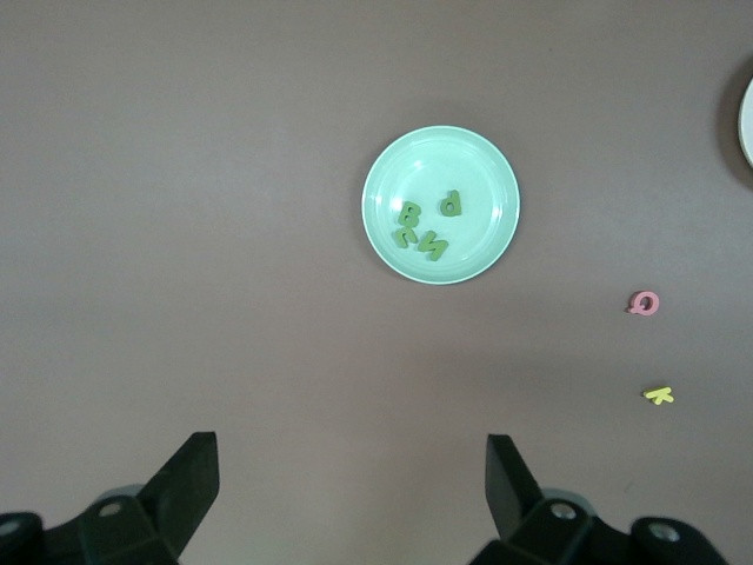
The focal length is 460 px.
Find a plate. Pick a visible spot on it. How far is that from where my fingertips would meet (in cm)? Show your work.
Where the fingertips would meet: at (351, 460), depth ≈ 16.4 cm
Plate: at (440, 205), depth ≈ 59.9 cm
Ahead = object depth − fingertip depth = 59.9 − 16.4 = 43.5 cm
Right of the fingertips ≈ 8.9 cm
Down from the fingertips ≈ -17.0 cm
Total distance = √(ahead² + right² + down²) = √(43.5² + 8.9² + (-17.0)²) = 47.5 cm
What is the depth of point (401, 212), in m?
0.598
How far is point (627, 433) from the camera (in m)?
0.631
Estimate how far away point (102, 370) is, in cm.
65.6
